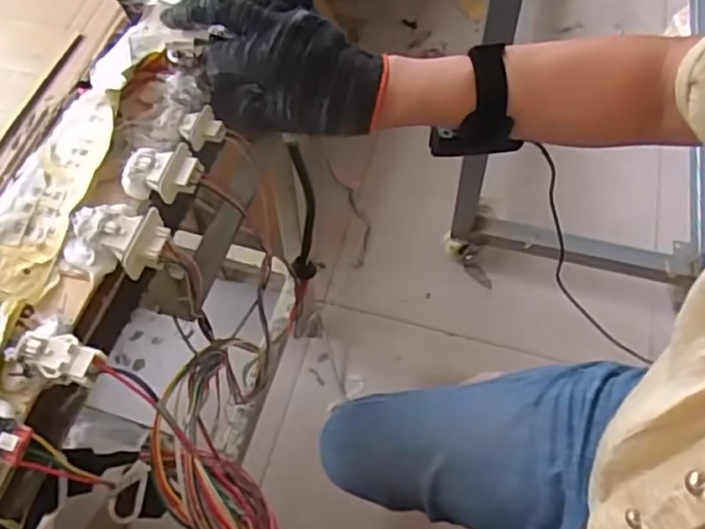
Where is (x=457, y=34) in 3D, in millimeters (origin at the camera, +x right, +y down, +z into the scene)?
(258, -570, 1585)

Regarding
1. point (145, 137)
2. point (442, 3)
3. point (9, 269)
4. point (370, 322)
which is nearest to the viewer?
point (9, 269)

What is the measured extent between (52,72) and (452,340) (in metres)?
0.898

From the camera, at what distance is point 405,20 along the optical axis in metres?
1.598

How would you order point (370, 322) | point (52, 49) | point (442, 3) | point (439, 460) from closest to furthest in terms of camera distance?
point (52, 49)
point (439, 460)
point (370, 322)
point (442, 3)

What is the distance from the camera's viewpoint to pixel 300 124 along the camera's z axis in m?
0.467

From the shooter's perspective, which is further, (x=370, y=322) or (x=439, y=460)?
(x=370, y=322)

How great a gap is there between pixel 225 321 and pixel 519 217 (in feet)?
1.994

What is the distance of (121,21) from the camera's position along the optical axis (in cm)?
52.7

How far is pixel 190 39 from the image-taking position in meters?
0.464

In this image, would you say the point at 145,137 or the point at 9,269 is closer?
the point at 9,269

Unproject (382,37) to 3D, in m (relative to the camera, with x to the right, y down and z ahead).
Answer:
(0.071, -0.554, 1.559)

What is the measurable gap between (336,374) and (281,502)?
23.8cm

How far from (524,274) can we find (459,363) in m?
0.216

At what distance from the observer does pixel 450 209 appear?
1.250 metres

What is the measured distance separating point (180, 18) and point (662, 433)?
0.401 m

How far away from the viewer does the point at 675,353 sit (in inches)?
15.20

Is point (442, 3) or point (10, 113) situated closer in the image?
point (10, 113)

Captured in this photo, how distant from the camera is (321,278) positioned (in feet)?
4.165

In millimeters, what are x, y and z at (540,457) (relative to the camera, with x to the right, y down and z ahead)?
(164, 167, 587)

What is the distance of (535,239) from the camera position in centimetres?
115.2

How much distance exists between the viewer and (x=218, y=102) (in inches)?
19.35

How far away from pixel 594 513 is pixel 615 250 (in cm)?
78.0
